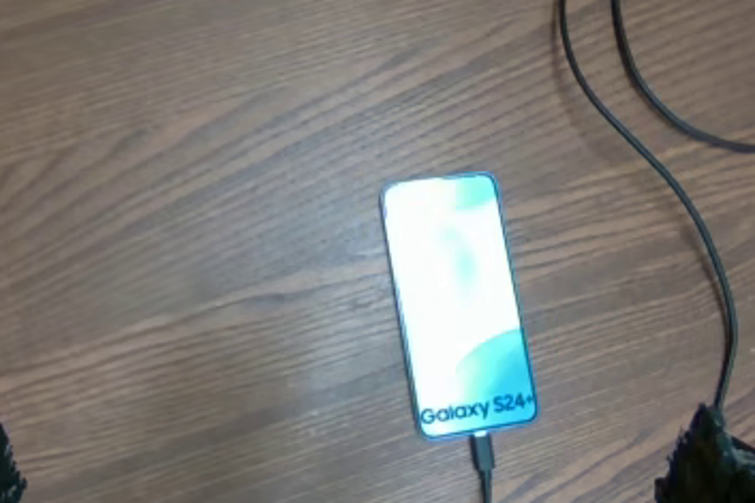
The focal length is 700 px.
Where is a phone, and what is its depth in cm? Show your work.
Pixel: (469, 367)
Edges: (436, 178), (480, 431)
Apparent size = √((480 − 436)² + (431 − 178)²) = 257 px
Real size ≈ 15.9 cm
Depth = focal length × real size ÷ apparent size = 700 × 15.9 ÷ 257 = 43.3 cm
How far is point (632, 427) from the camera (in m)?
0.437
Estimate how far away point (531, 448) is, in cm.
42.9
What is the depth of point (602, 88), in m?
0.478
